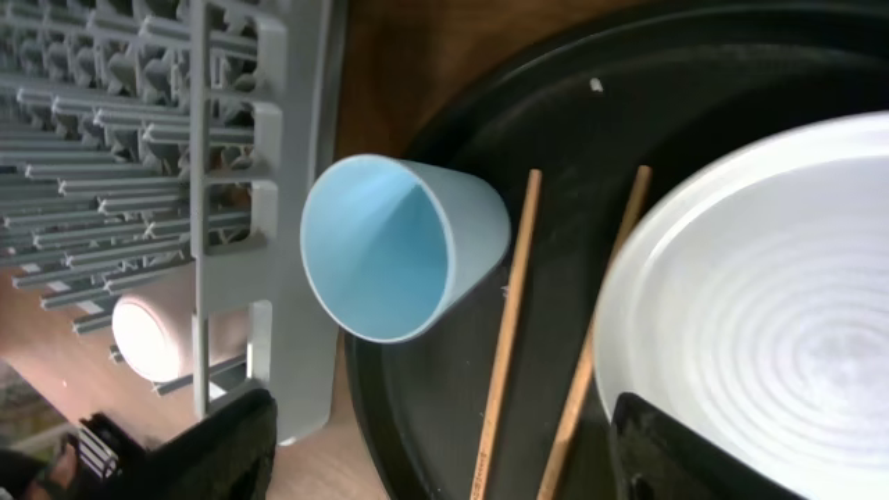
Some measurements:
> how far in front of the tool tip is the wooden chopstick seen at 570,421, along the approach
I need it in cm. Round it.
Approximately 11 centimeters.
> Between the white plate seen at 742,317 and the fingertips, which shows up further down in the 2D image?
The fingertips are further down in the 2D image.
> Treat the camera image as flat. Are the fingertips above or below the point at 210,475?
In the camera image, the fingertips are above the point at 210,475.
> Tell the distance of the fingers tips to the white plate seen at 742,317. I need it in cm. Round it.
roughly 16 centimeters
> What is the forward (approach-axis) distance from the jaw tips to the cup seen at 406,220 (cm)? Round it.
Around 15 centimeters to go.
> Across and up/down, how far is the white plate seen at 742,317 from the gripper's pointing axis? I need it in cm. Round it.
The sideways and vertical offset from the gripper's axis to the white plate seen at 742,317 is 13 centimeters right and 4 centimeters down.
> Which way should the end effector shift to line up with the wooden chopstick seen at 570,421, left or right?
Right, no doubt.
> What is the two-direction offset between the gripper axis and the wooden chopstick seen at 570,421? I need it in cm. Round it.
Move the gripper 7 centimeters right and 11 centimeters down.
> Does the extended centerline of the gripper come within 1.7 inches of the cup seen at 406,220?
yes
